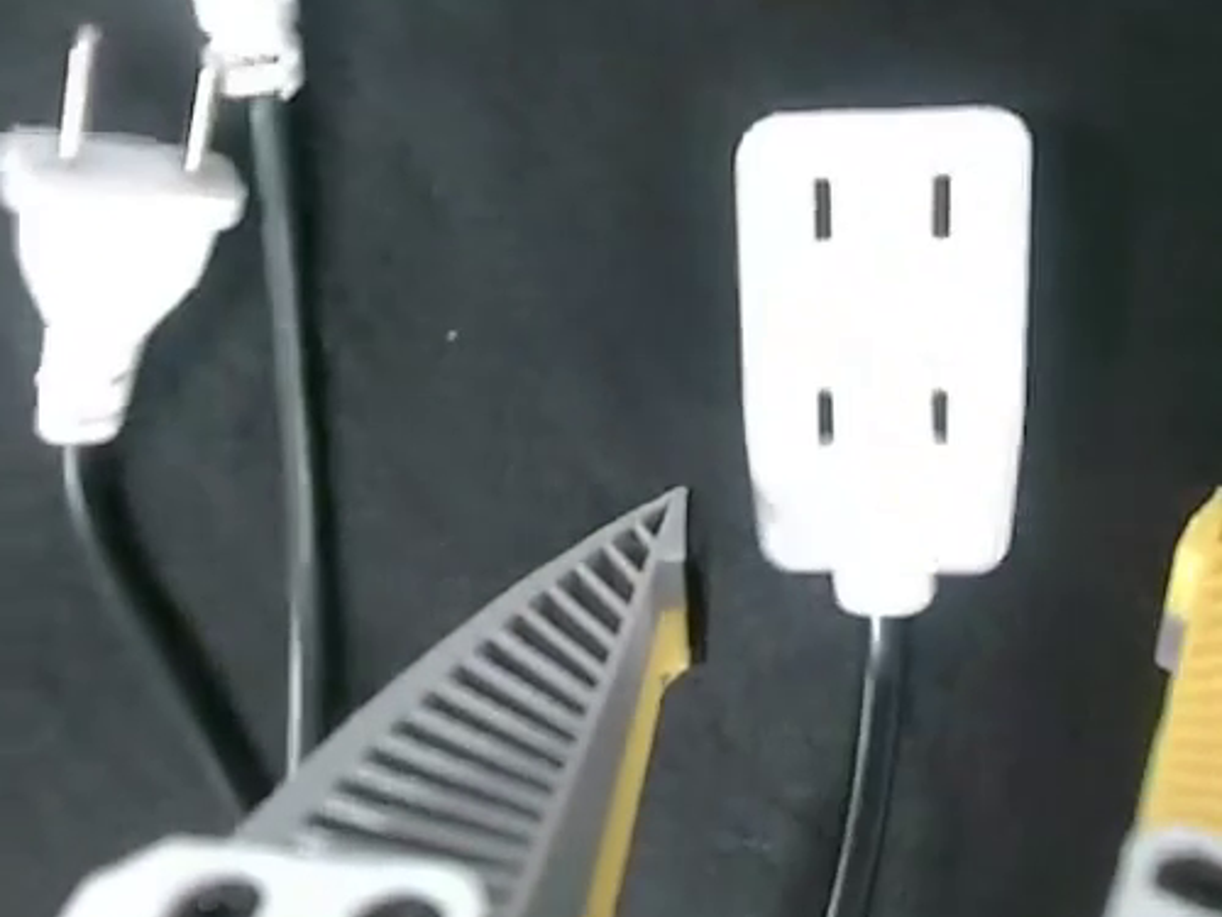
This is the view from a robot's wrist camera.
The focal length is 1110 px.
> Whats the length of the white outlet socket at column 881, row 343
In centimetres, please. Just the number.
5.6
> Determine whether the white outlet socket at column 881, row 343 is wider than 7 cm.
No
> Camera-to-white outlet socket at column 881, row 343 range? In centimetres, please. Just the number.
11.6
